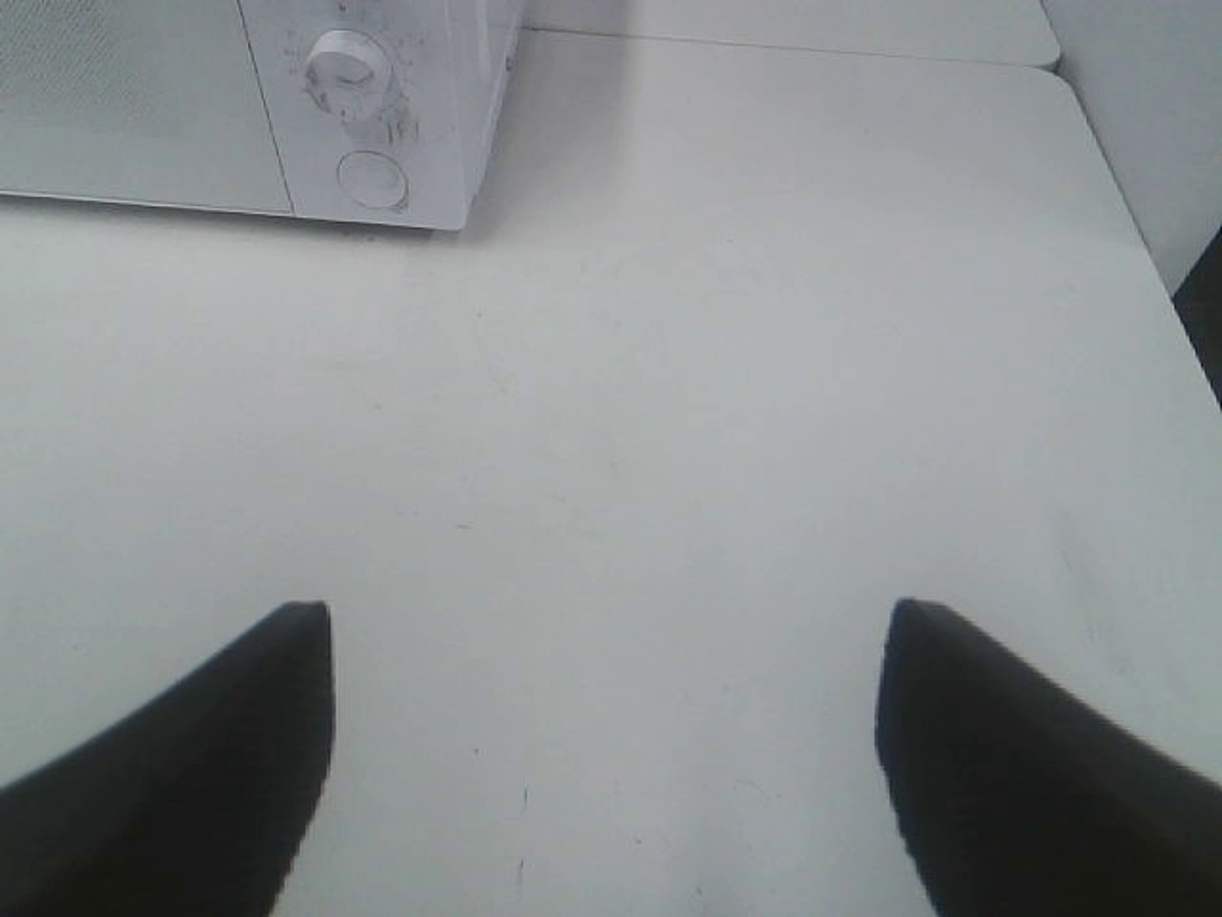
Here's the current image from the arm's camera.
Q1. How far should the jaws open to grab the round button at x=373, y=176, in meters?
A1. 0.036 m

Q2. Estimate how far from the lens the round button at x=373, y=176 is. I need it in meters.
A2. 0.492 m

